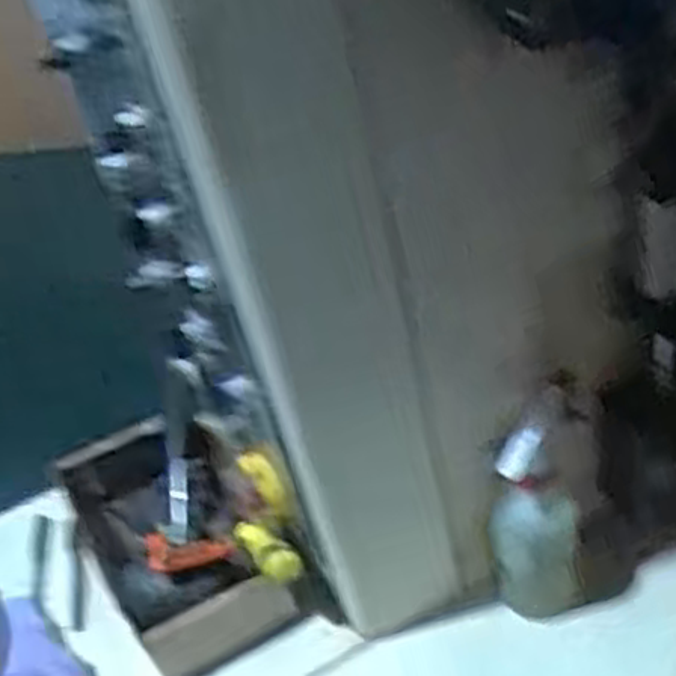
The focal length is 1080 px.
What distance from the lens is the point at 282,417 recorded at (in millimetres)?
858

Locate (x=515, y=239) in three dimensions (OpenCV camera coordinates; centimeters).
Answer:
(12.4, -6.8, 75.7)

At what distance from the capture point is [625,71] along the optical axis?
2.077 feet

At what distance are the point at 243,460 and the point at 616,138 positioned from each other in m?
0.382

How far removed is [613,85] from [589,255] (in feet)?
0.493

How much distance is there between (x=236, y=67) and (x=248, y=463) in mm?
343

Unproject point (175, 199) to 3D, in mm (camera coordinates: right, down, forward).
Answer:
(-106, -90, 791)

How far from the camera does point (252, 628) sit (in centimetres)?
90.2

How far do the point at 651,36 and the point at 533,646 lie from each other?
19.56 inches

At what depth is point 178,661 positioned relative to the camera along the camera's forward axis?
901mm

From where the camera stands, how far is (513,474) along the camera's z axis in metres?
0.795

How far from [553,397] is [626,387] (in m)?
0.075

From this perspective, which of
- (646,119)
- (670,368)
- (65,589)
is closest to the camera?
(646,119)

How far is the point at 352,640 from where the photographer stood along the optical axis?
922mm

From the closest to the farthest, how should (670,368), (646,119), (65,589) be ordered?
(646,119), (670,368), (65,589)

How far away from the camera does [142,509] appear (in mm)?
1101

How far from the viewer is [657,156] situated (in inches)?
27.37

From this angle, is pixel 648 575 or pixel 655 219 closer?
pixel 655 219

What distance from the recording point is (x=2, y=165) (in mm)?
2831

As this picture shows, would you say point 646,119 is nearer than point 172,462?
Yes

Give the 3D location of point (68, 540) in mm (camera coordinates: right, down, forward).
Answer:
(-248, 193, 1052)

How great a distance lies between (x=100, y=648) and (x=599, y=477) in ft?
1.526
